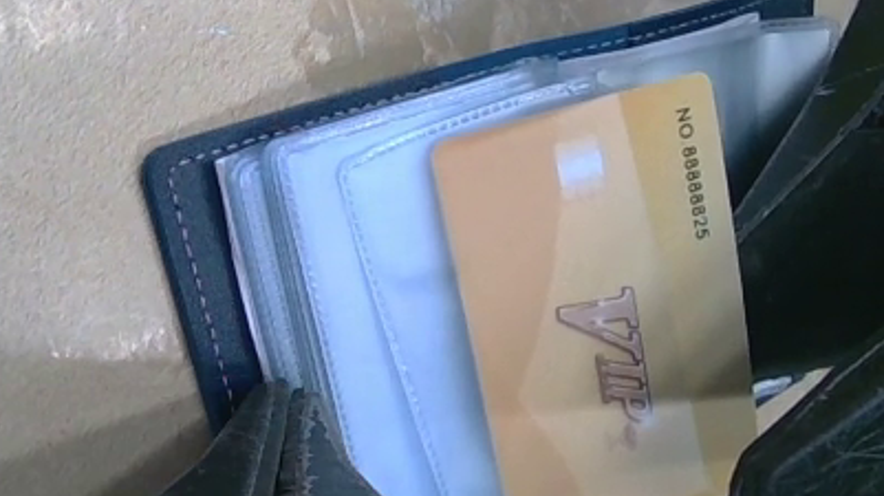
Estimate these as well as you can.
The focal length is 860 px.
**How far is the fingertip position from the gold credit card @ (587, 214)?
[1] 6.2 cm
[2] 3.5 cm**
1

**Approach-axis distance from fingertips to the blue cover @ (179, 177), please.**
2.0 cm.

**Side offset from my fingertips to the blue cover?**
1.6 cm left.

